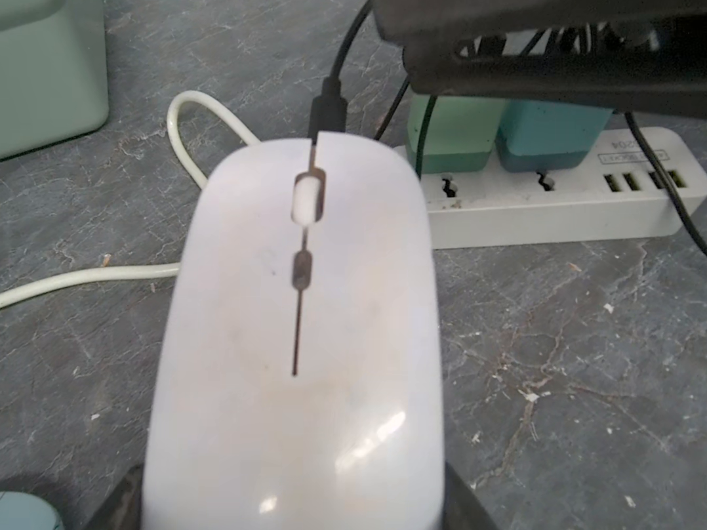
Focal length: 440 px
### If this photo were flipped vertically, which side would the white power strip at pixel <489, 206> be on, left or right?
right

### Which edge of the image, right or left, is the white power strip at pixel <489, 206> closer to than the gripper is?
right

